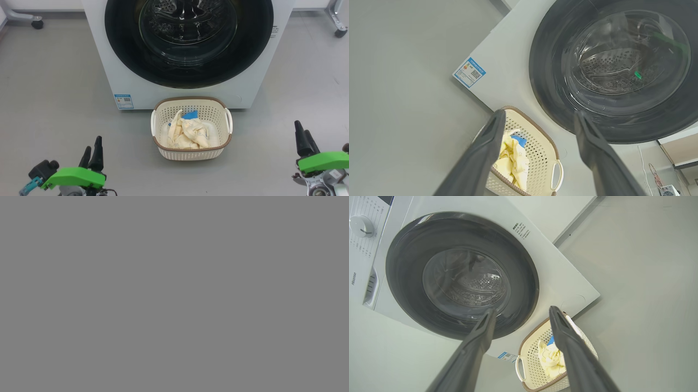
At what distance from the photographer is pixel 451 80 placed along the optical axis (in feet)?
2.069

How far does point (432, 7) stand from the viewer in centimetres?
72.4

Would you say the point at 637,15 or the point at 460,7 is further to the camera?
the point at 460,7

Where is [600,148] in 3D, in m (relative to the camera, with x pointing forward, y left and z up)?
(0.075, -0.033, -0.022)

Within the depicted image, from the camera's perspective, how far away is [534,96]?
56.7 centimetres

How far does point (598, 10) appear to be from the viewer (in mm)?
364

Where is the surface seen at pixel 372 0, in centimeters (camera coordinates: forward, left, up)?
(55.9, 47.1, 30.7)

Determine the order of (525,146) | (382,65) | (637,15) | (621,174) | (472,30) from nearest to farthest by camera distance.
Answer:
(621,174)
(637,15)
(382,65)
(525,146)
(472,30)

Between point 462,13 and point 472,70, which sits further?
point 462,13

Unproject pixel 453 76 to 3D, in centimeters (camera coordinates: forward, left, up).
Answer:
(64.4, 24.5, 7.4)

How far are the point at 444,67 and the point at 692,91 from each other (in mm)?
738

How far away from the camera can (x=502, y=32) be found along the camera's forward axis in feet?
1.521

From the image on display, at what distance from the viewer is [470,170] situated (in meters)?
0.074

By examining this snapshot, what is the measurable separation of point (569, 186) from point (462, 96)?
0.627 metres

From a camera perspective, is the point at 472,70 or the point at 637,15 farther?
the point at 472,70

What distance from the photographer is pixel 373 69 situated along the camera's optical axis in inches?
18.86

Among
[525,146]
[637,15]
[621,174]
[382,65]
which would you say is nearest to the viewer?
[621,174]

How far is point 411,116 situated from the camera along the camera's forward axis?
0.496 meters

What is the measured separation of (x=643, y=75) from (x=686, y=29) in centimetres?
14.7

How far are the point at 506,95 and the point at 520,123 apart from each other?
107 millimetres

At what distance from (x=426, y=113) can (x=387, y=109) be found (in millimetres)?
90

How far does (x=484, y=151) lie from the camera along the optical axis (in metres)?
0.084

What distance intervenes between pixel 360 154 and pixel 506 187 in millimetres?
325
